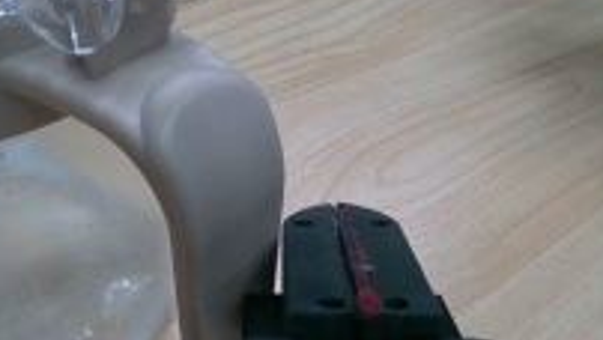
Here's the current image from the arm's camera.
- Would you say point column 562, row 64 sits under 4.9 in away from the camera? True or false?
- False
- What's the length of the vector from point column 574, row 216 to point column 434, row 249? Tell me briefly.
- 1.9 in or so.
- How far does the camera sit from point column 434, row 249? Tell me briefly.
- Close to 7.1 in.
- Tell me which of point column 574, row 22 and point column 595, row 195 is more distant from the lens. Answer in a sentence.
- Point column 574, row 22 is more distant.
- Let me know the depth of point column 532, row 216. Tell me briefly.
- 7.7 in or so.
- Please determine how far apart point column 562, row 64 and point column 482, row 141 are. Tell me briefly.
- approx 2.7 in
